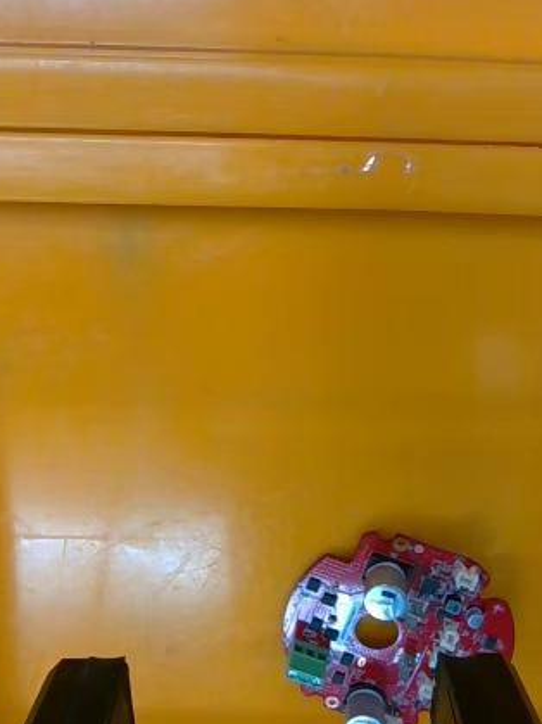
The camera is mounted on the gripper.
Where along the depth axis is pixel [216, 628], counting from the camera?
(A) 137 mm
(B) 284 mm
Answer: B
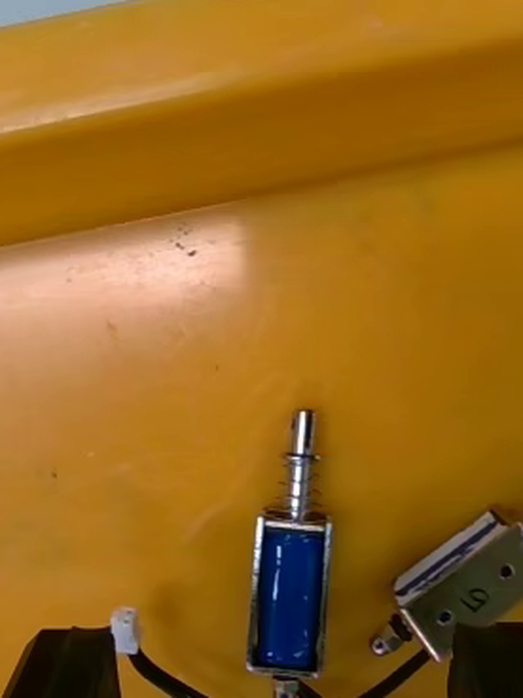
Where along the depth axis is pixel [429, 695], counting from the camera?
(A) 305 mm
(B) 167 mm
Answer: B
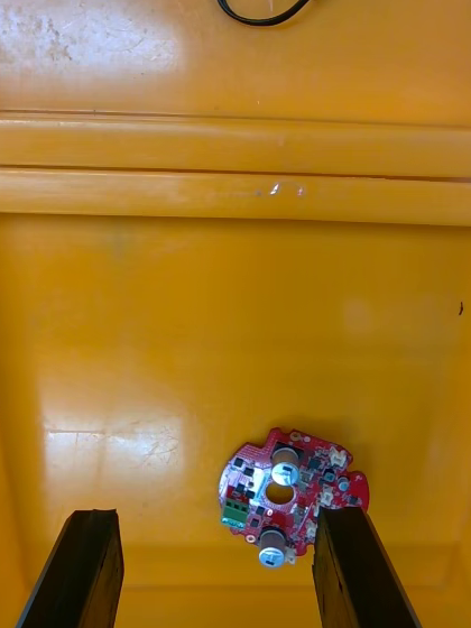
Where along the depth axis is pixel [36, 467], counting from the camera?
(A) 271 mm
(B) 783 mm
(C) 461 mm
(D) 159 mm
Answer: A
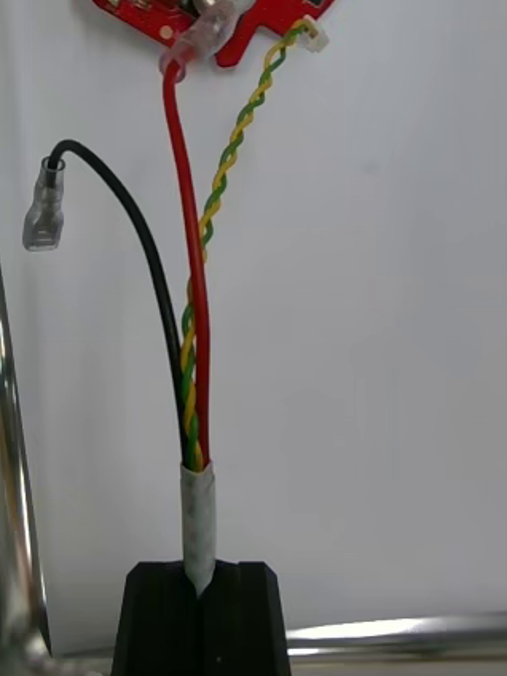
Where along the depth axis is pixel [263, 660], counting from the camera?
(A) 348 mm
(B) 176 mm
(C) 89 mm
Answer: C
